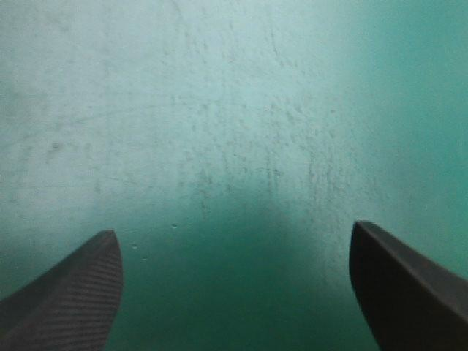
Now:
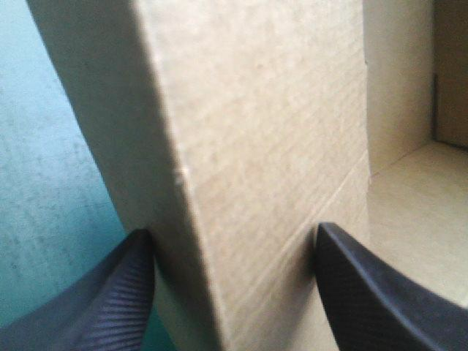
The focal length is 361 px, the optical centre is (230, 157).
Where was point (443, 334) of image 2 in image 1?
on the gripper
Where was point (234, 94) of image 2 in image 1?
out of view
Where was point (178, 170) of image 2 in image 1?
out of view
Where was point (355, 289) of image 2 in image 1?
on the gripper
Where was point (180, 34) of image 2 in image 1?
out of view
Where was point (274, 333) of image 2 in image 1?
out of view
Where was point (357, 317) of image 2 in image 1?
on the gripper
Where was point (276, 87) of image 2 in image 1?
out of view
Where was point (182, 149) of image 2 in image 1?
out of view
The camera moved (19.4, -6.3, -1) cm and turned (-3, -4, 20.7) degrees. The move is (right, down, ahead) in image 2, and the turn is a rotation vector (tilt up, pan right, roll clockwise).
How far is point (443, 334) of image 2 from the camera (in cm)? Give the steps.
Same point in image 1: it moves with the camera, so can't triangulate
Depth by eye ≈ 6.0 cm
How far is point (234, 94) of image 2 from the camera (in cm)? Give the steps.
Same point in image 1: out of view, so can't triangulate
Depth by eye ≈ 8.7 cm
